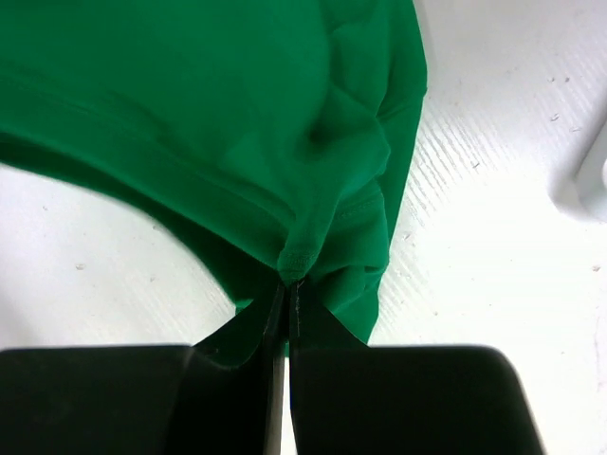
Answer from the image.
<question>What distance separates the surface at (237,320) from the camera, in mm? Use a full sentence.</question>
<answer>The surface at (237,320) has a depth from the camera of 93 mm.</answer>
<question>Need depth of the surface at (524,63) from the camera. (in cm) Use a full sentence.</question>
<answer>From the viewpoint of this photo, the surface at (524,63) is 18.9 cm away.</answer>
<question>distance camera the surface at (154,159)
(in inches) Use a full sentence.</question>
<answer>In this image, the depth of the surface at (154,159) is roughly 8.3 in.</answer>
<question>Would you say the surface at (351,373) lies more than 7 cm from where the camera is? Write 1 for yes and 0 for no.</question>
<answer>0</answer>
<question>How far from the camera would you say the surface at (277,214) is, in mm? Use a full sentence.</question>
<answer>Along the camera's viewing axis, the surface at (277,214) is 205 mm out.</answer>
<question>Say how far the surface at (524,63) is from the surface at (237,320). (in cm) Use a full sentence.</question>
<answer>The surface at (524,63) and the surface at (237,320) are 19.4 cm apart.</answer>
